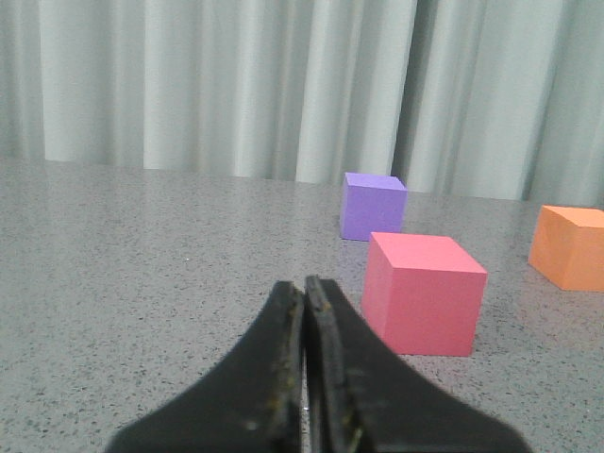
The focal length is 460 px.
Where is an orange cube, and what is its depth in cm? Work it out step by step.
Location: (569, 248)
Endpoints: (564, 289), (569, 207)
Apparent size = sqrt((569 - 564)**2 + (289 - 207)**2) = 82 px
True size ~ 8.0 cm
Distance from the camera = focal length * true size / apparent size = 460 * 8.0 / 82 = 44.9 cm
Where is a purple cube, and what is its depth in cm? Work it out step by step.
Location: (374, 206)
Endpoints: (342, 205), (404, 211)
Apparent size = sqrt((404 - 342)**2 + (211 - 205)**2) = 62 px
True size ~ 6.5 cm
Distance from the camera = focal length * true size / apparent size = 460 * 6.5 / 62 = 48.2 cm
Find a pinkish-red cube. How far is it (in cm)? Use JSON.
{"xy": [422, 293], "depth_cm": 28.6}
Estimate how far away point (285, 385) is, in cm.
7.1
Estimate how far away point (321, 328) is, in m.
0.094
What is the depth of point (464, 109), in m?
0.727
